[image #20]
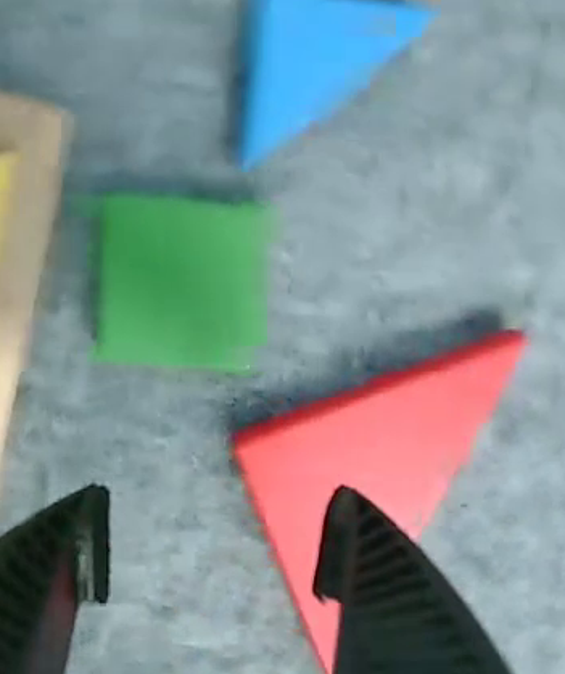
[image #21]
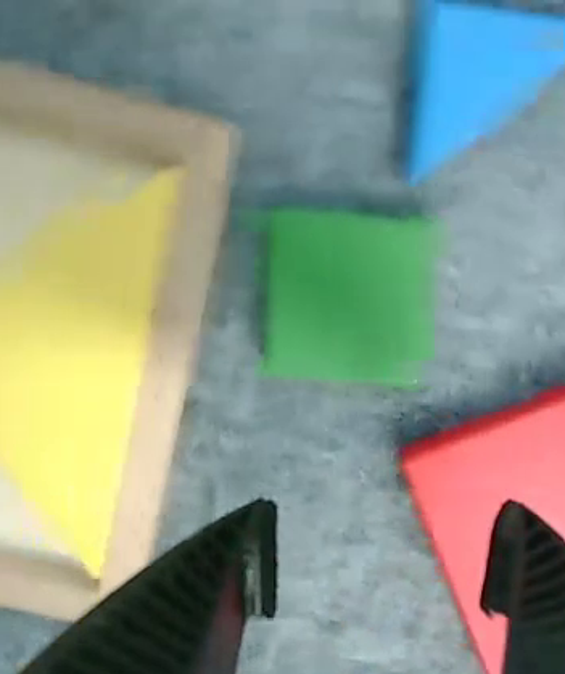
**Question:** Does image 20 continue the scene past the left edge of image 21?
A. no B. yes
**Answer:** A

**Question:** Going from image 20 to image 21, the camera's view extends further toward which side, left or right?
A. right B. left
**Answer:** B

